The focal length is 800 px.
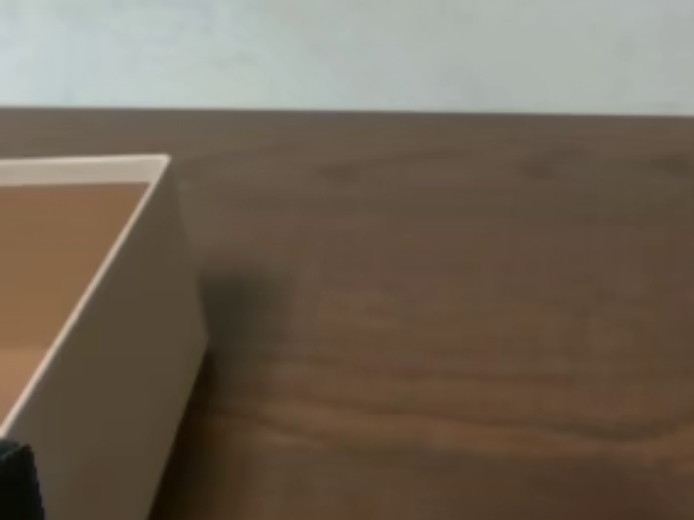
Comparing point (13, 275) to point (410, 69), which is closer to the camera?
point (13, 275)

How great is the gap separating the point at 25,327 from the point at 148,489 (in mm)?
127

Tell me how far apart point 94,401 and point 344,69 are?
0.394 meters

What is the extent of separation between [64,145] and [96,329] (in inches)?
15.23

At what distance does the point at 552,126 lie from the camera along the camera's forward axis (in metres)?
0.576

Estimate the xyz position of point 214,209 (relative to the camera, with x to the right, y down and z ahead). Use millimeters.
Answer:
(-83, -32, 510)

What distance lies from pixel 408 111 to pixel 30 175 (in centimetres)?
33.3

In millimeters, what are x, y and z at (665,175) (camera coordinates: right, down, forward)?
(208, -55, 503)

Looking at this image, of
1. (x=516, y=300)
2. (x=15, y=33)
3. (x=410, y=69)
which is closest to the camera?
(x=516, y=300)

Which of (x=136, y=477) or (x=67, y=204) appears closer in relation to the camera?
(x=136, y=477)

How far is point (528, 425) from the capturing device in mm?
334

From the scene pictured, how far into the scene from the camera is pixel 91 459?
25.3cm

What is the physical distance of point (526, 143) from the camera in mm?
556

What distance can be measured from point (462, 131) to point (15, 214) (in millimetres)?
333

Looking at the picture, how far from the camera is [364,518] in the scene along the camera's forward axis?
0.303 meters

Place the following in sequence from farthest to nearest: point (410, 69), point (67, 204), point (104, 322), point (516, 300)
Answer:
point (410, 69)
point (516, 300)
point (67, 204)
point (104, 322)

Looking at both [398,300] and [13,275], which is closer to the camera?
[13,275]

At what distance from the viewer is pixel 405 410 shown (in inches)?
13.69

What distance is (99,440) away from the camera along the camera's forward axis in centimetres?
25.9

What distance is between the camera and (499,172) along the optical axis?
20.60 inches

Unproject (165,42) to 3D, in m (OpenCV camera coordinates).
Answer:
(-0.137, -0.166, 0.611)

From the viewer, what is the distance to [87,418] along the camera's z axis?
25.1 centimetres

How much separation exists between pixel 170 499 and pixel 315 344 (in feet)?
0.339
